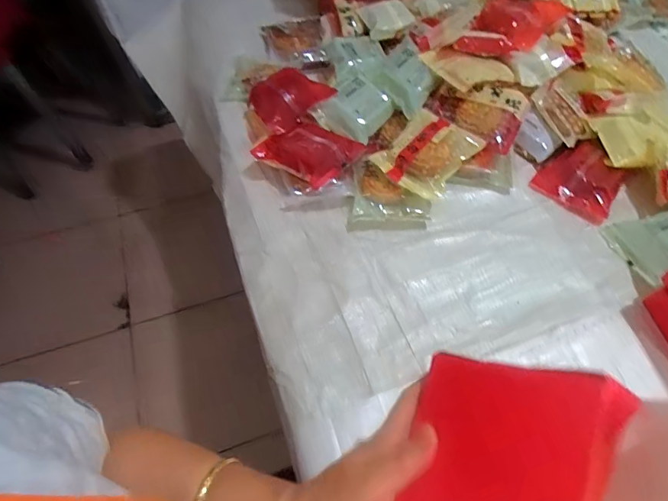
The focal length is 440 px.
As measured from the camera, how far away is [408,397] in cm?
32.7

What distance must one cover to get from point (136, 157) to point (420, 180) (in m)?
1.239

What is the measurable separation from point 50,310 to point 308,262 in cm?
126.4

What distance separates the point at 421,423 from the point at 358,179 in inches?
15.73

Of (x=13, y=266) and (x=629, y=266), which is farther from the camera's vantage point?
(x=13, y=266)

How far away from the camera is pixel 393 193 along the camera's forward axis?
0.614 meters

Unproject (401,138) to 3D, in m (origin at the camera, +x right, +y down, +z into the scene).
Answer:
(0.097, -0.160, 0.624)

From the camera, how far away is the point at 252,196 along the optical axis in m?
0.648

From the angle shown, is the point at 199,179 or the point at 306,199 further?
the point at 199,179

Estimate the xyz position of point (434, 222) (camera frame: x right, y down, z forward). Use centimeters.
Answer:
(14.1, -3.9, 60.3)

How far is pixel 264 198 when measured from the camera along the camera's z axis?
0.644 m

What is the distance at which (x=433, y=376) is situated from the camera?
0.318 meters

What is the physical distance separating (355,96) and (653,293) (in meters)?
0.476

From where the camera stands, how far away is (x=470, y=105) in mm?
623

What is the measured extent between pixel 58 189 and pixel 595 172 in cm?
161.7

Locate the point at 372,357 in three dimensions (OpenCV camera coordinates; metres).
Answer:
(0.046, 0.124, 0.508)

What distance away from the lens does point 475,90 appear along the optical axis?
2.038 ft

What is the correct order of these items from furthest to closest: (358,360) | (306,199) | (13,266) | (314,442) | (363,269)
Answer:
(13,266), (306,199), (363,269), (358,360), (314,442)

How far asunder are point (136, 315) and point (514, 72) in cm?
133.3

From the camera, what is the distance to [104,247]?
1.535 metres

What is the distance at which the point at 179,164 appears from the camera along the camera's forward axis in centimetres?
149.7

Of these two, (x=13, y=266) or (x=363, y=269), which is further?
(x=13, y=266)

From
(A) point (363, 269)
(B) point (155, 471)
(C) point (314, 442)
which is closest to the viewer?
(B) point (155, 471)
